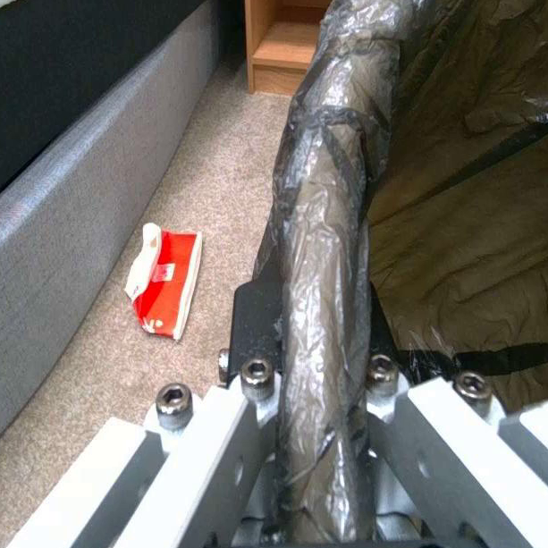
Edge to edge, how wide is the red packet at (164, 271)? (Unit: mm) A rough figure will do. Maybe 96 millimetres.
